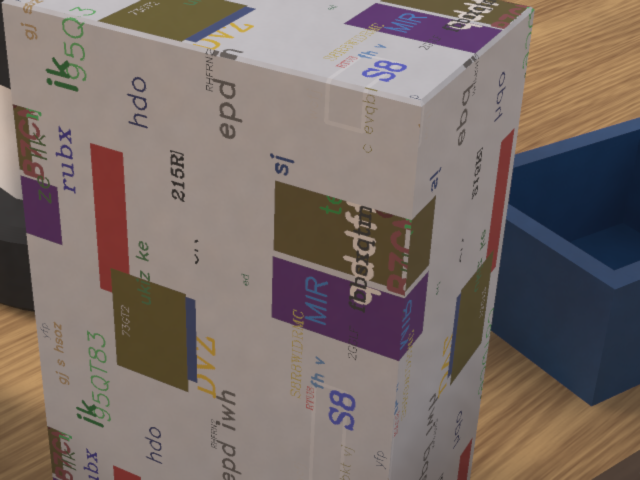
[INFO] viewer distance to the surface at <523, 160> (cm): 43.5
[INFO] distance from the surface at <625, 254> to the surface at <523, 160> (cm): 6.5
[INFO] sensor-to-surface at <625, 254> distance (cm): 46.4
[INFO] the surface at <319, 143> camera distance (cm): 23.2
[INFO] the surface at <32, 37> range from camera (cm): 25.7
